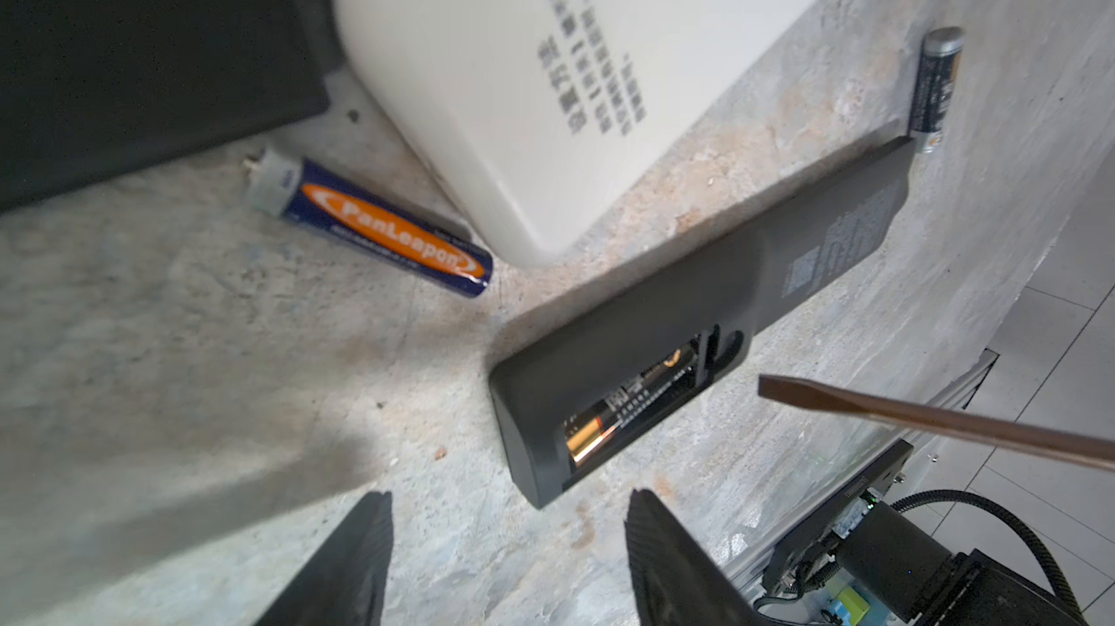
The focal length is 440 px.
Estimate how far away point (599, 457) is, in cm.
11.8
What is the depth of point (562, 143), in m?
0.07
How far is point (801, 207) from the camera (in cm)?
13.8
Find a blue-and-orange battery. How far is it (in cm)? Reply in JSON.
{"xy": [296, 190], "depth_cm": 6.1}
